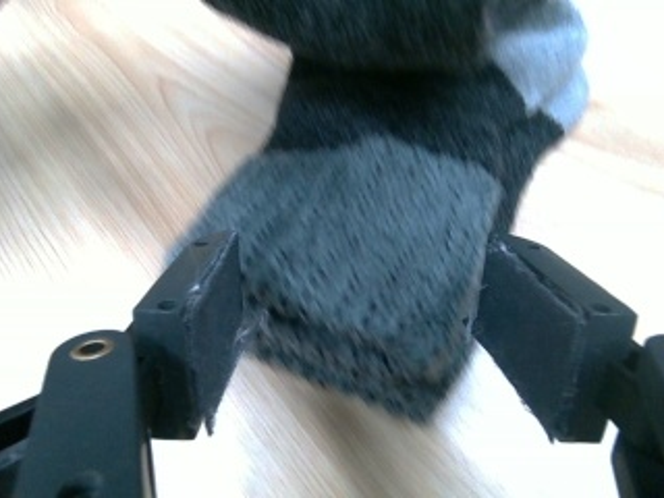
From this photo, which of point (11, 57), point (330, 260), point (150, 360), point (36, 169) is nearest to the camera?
point (150, 360)

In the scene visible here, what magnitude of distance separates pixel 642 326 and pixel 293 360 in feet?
0.362

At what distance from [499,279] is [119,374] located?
72 millimetres

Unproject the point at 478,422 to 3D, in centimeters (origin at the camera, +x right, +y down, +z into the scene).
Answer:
(4.2, 5.0, 13.1)

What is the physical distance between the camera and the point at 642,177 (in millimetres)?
173

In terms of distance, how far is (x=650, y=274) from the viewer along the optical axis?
0.152 metres

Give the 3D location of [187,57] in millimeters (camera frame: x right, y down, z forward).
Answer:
(-73, -97, 225)

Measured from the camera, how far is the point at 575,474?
0.123m

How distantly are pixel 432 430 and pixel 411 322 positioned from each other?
36 millimetres

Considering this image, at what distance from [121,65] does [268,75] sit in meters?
0.077

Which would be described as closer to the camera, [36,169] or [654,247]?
[654,247]

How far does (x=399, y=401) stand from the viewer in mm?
129

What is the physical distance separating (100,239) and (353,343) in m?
0.110

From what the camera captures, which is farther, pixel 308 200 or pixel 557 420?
pixel 308 200

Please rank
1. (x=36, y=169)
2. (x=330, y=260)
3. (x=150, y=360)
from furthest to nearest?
1. (x=36, y=169)
2. (x=330, y=260)
3. (x=150, y=360)

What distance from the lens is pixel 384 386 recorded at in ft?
0.420

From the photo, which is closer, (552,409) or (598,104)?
(552,409)

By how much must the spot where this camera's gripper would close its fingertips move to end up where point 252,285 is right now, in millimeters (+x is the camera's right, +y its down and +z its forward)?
(-27, 3, 1)

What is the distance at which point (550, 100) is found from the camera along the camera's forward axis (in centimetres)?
17.9

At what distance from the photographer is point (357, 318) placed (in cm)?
12.0

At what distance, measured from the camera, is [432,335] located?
109 mm

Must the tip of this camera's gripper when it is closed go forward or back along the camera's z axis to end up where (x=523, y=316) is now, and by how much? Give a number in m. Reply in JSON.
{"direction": "back", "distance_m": 0.028}

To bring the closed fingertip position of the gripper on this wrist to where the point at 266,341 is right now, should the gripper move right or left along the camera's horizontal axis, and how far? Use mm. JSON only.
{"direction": "left", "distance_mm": 26}

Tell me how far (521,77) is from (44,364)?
198 millimetres

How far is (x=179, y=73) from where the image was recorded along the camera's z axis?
219mm

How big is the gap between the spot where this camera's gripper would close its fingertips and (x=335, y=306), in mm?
15

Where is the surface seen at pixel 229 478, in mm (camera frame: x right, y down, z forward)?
(-29, 64, 126)
